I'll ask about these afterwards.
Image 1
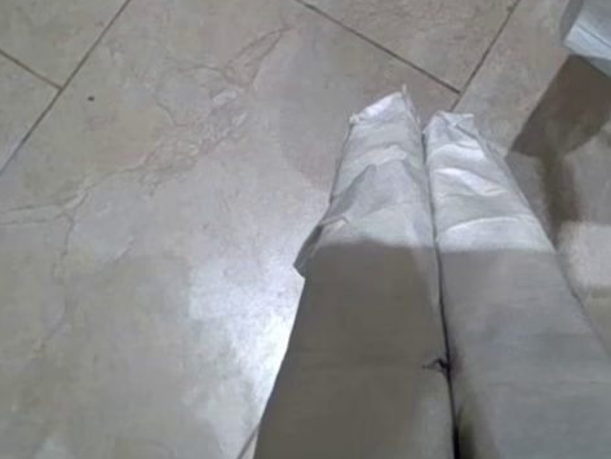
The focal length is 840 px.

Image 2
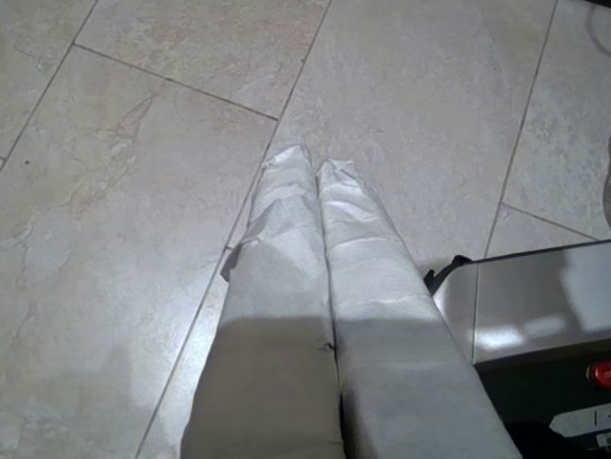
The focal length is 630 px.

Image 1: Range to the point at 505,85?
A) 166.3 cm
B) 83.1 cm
B

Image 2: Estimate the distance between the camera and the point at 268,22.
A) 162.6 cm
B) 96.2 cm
B

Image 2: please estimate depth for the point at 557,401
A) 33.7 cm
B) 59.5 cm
B

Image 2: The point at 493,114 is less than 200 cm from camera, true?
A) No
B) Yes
B

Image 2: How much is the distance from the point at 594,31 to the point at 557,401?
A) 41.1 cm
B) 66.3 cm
B

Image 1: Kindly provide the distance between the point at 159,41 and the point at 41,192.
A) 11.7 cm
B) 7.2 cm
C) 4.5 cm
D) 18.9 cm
D

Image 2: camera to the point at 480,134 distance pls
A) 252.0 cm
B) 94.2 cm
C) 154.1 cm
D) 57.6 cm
B

